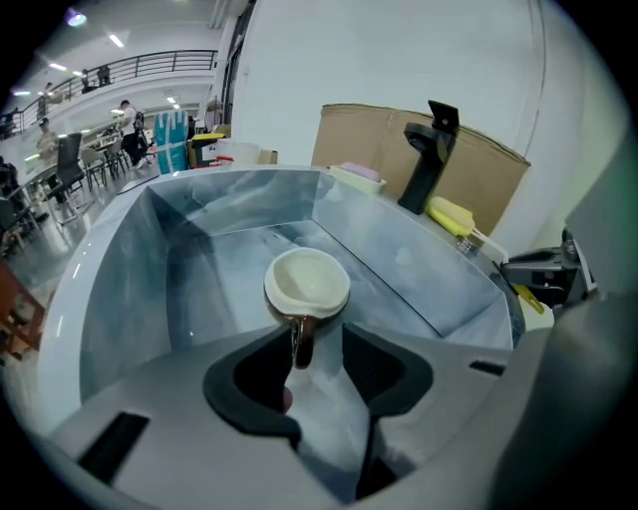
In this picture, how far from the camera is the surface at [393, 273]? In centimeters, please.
Roughly 25.7 centimeters from the viewpoint.

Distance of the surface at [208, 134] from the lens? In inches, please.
That's 52.9 inches.

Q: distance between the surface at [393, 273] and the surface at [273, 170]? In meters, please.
Somewhere around 0.294 meters.

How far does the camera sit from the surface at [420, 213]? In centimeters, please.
Somewhere near 23.8 centimeters.

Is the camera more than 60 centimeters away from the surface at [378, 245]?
No

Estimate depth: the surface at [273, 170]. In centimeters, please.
The surface at [273, 170] sits about 25.8 centimeters away.

